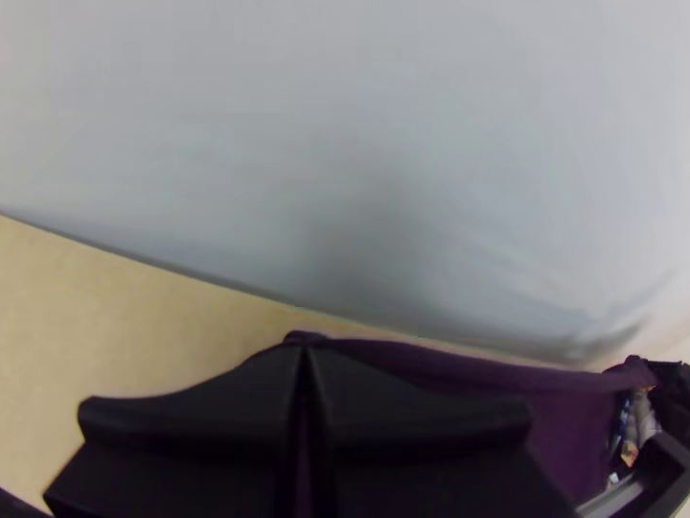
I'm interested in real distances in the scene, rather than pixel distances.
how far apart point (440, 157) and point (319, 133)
6.9 cm
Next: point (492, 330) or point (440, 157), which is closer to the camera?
Point (440, 157)
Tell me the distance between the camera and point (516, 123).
15.6 cm
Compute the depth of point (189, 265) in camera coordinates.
23.1 cm
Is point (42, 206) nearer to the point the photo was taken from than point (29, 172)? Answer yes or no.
No
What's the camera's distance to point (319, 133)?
15.9 cm
